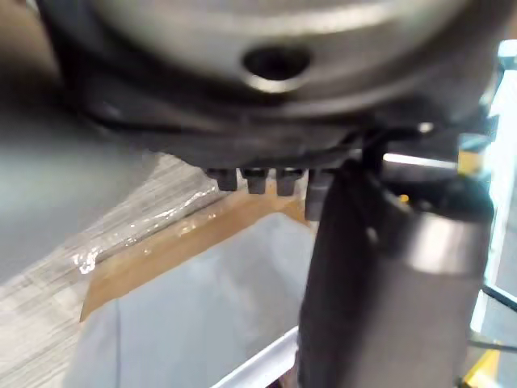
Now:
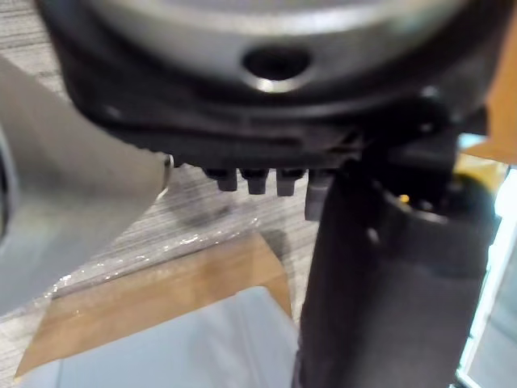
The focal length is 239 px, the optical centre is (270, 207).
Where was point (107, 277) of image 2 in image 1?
[139, 237]
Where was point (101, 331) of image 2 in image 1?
[145, 273]
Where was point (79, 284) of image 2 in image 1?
[117, 246]
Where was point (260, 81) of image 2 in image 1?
moved
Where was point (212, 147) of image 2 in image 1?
on the gripper
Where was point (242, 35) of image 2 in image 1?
moved
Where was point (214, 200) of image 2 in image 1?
hidden
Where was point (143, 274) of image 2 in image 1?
[172, 227]
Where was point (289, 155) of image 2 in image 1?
on the gripper
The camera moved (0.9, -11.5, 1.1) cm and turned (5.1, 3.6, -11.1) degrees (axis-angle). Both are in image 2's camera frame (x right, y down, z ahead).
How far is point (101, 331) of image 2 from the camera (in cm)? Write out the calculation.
In image 1: (145, 273)
Lens distortion: small
Without the rotation = (145, 273) rotated by (-5.1, -3.6, 11.1) degrees = (108, 271)
Parallax in y = 271 - 331 = -60 px
Pixels from centre = 271 - 207 = 64 px
Depth = (focal length * move down - pixels from centre * move ahead) / parallax = (239 * (-11.5) - 64 * 1.1) / (-60) = (-2748.5 - 70.4) / (-60) = -2818.9 / (-60) = 47.0 cm
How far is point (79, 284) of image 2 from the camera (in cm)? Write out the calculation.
In image 1: (117, 246)
Lens distortion: small
Without the rotation = (117, 246) rotated by (-5.1, -3.6, 11.1) degrees = (86, 237)
Parallax in y = 237 - 284 = -47 px
Pixels from centre = 237 - 207 = 30 px
Depth = (focal length * move down - pixels from centre * move ahead) / parallax = (239 * (-11.5) - 30 * 1.1) / (-47) = (-2748.5 - 33) / (-47) = -2781.5 / (-47) = 59.2 cm
